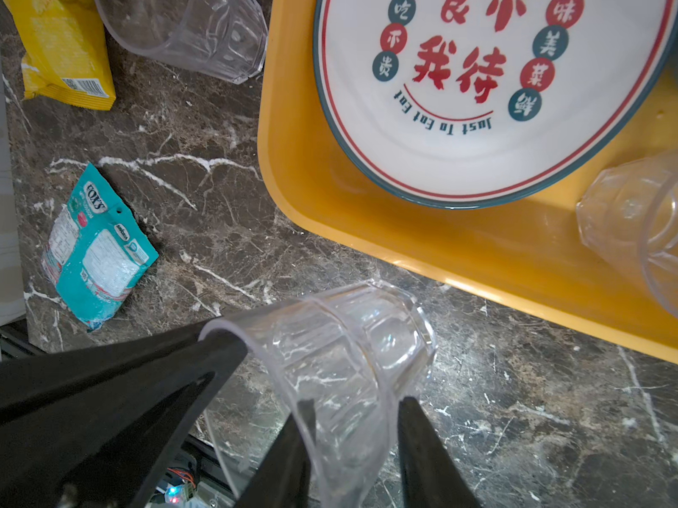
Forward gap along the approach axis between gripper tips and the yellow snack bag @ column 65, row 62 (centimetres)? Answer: ~26.7 centimetres
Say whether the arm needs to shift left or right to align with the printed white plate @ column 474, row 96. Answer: Right
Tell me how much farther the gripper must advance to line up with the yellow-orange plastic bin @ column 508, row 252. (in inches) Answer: ~5.1 inches
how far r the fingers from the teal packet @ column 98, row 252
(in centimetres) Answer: ~37.8 centimetres
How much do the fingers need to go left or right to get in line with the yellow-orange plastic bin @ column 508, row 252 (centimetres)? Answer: 11.7 centimetres to the right
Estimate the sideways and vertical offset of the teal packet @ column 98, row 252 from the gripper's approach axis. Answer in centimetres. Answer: 29.3 centimetres to the left / 6.0 centimetres down
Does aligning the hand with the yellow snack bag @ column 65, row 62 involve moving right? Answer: No
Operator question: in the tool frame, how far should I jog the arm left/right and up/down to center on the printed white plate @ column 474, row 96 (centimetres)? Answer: 7.9 centimetres to the right / 8.9 centimetres up
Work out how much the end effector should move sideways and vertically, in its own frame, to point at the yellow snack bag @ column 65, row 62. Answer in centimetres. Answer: 28.2 centimetres to the left / 11.7 centimetres up
